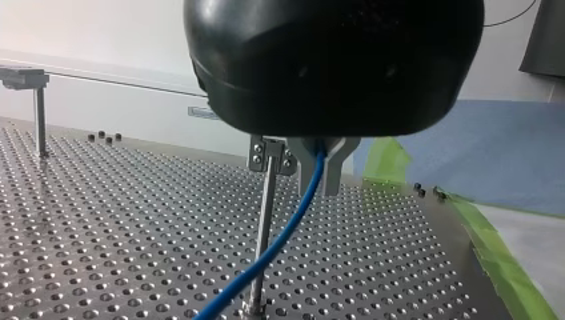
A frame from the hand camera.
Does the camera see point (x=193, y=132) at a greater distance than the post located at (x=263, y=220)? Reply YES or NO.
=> YES
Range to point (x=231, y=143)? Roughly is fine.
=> 115 cm
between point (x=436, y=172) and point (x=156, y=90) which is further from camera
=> point (x=156, y=90)
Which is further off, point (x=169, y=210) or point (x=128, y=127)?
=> point (x=128, y=127)
